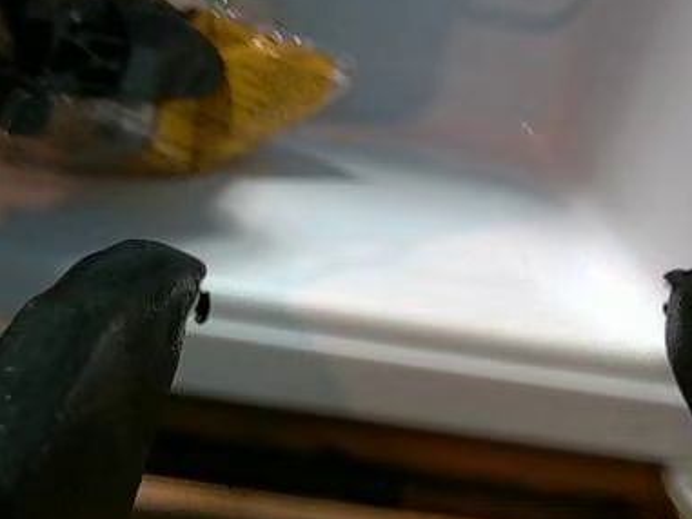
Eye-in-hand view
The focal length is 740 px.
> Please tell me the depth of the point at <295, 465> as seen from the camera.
7.9 in
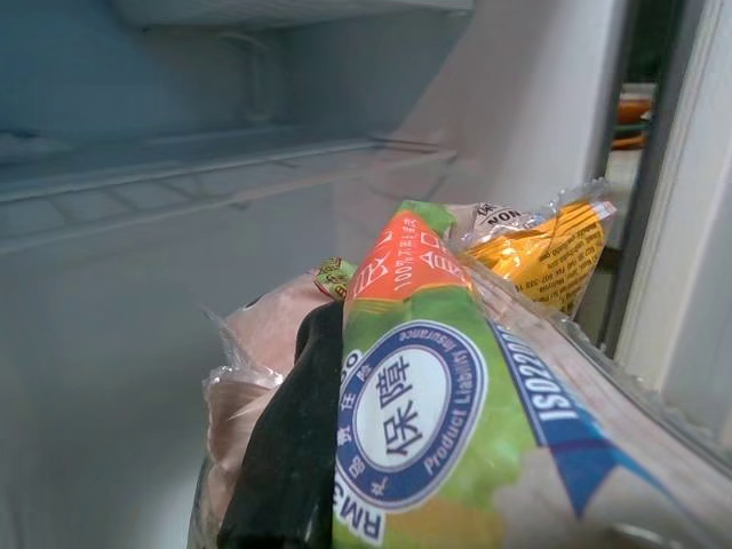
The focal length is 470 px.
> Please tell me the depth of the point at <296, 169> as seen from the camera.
13.8 in
